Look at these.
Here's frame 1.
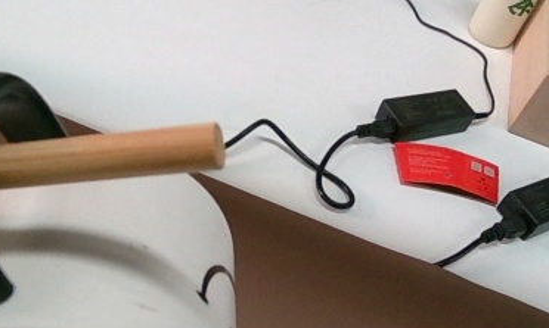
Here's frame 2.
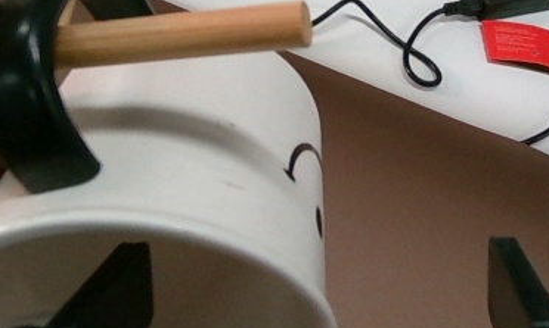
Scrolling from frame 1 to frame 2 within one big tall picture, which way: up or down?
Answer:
Down
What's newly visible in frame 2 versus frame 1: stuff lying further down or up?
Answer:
Down
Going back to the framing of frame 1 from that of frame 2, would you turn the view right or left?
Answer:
Right
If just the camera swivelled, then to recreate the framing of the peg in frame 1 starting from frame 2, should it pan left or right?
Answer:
Right
